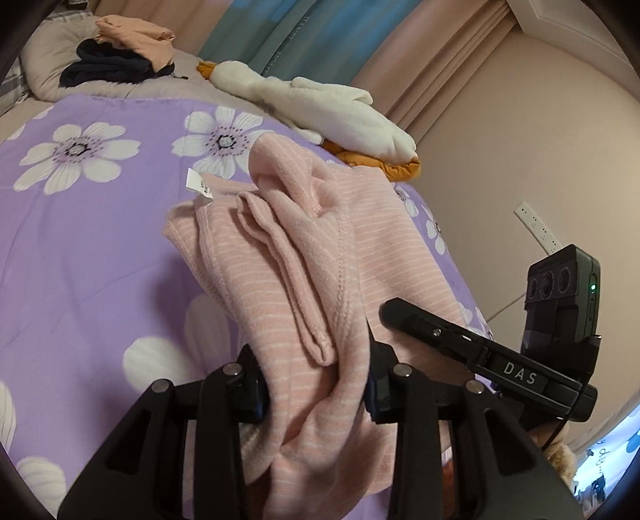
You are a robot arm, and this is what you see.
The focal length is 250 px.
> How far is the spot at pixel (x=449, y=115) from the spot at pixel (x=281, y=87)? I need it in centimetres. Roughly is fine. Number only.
138
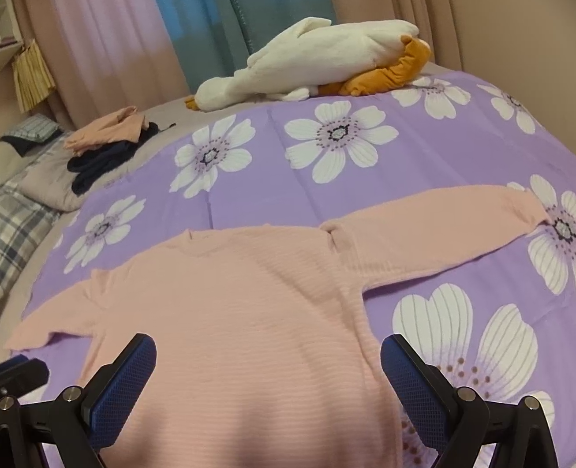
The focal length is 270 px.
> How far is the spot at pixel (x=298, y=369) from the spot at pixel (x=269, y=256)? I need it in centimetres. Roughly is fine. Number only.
15
